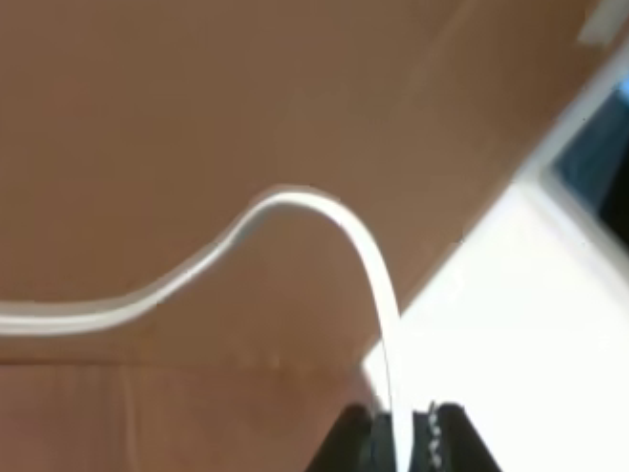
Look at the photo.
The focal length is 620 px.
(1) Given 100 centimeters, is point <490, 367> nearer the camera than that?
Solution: Yes
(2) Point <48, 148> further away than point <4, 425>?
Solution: No
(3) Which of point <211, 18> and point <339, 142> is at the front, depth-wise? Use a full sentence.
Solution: Between point <211, 18> and point <339, 142>, the one more in the foreground is point <211, 18>.
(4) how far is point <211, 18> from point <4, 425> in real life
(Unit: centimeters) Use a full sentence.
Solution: The real-world distance between point <4, 425> and point <211, 18> is approximately 39.9 centimeters.
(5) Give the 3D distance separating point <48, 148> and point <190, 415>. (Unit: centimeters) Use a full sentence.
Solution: As the crow flies, point <48, 148> to point <190, 415> is 32.8 centimeters.
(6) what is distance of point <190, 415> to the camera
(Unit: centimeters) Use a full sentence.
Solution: The depth of point <190, 415> is 69.1 centimeters.
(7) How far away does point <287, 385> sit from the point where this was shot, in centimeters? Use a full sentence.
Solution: The distance from the camera to point <287, 385> is 79.5 centimeters.
